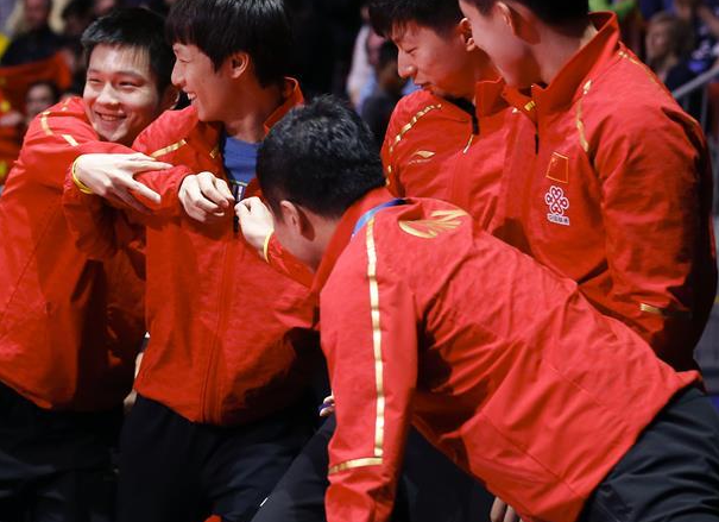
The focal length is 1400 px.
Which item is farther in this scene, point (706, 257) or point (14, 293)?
point (14, 293)

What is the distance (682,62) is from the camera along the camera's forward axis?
7.24m

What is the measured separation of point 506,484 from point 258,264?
101 cm

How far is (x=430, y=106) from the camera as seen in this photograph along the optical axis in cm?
341

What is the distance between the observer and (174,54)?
12.3ft

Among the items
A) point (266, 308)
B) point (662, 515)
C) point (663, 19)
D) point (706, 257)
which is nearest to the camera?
point (662, 515)

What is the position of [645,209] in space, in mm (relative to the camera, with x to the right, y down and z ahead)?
(542, -97, 2667)

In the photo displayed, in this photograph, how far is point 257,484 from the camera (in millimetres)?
3298

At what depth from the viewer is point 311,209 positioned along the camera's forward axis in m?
2.70

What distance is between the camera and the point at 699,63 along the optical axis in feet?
24.2

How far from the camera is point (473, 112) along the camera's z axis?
3.36 meters

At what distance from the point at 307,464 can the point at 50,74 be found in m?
7.30

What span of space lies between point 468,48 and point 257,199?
2.02 feet

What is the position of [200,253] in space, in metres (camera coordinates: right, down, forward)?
(-0.38, -0.02, 3.33)

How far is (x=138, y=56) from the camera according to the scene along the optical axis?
12.1 feet

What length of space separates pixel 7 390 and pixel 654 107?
1.95 m

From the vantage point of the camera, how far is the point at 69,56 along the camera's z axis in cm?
995

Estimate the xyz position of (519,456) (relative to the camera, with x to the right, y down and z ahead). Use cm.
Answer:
(28, 34, 247)

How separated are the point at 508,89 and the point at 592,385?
2.73ft

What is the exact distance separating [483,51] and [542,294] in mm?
972

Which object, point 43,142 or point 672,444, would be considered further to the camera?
point 43,142

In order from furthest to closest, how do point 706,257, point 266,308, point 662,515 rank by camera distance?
point 266,308 → point 706,257 → point 662,515
